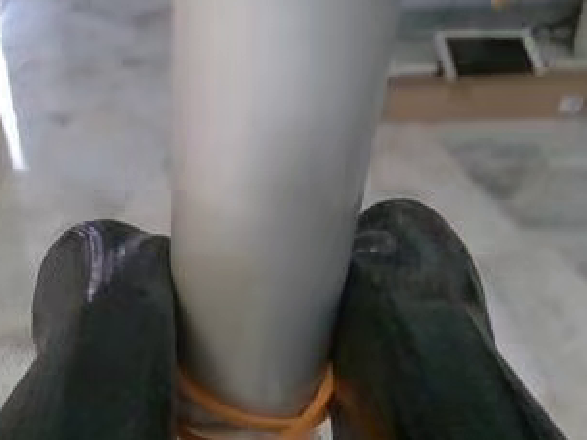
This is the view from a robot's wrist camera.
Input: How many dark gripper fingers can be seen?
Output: Two
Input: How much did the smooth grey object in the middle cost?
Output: The photo can't tell us what the grey object cost.
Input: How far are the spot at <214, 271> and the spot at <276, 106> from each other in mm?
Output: 20
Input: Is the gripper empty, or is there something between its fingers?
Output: Something is between its fingers
